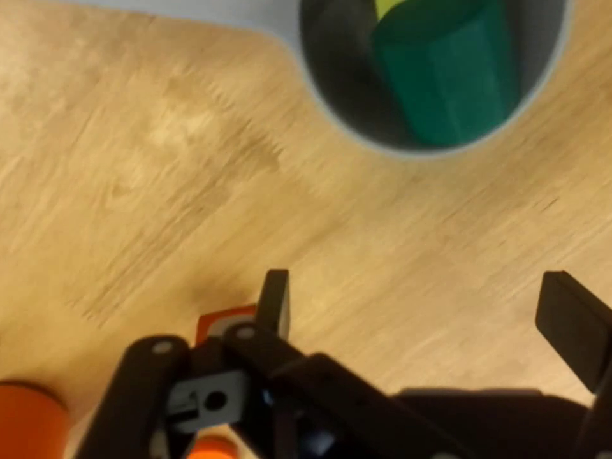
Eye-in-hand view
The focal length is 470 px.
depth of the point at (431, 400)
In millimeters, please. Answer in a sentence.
The distance between the lens and the point at (431, 400) is 93 mm.
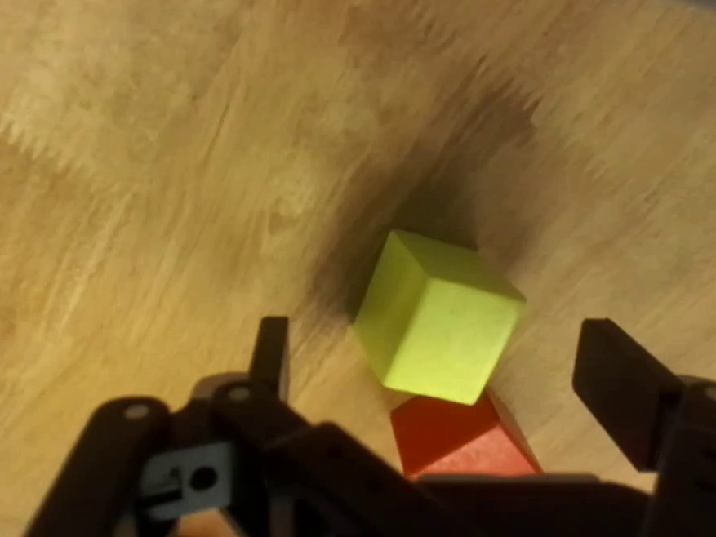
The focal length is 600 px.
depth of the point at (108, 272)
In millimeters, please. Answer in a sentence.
The distance between the lens and the point at (108, 272) is 166 mm.
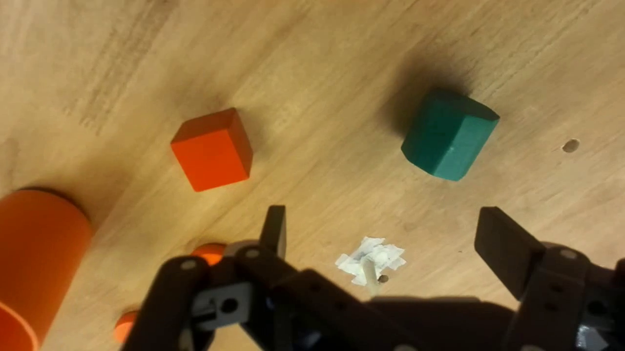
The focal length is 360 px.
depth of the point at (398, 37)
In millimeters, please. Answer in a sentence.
The distance between the lens and the point at (398, 37) is 188 mm.
